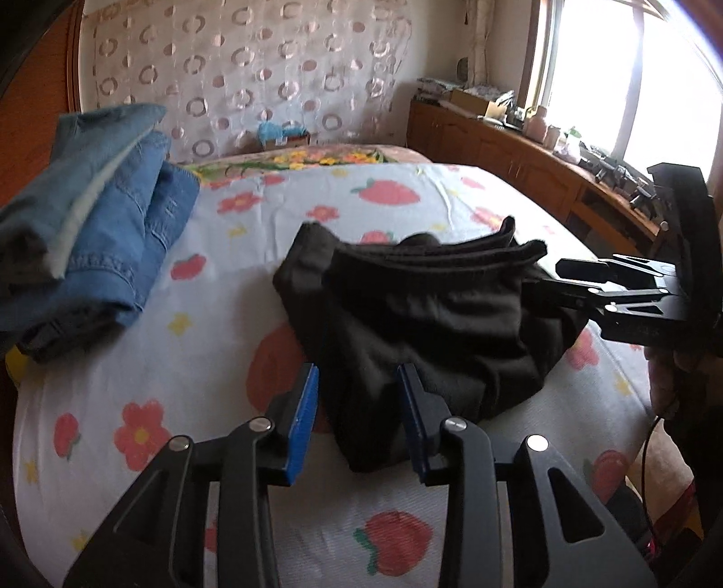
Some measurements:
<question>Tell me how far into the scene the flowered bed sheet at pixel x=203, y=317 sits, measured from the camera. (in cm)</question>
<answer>Around 16.7 cm.</answer>
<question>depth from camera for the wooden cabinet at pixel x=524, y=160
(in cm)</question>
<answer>Around 110.8 cm.</answer>
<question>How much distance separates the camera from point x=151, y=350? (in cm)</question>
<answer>Around 14.4 cm.</answer>
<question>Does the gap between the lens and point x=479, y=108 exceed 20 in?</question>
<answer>Yep.</answer>
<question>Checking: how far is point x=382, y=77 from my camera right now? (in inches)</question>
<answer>Around 59.4 in.</answer>
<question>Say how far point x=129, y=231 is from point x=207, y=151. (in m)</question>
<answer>Around 1.891 m.</answer>
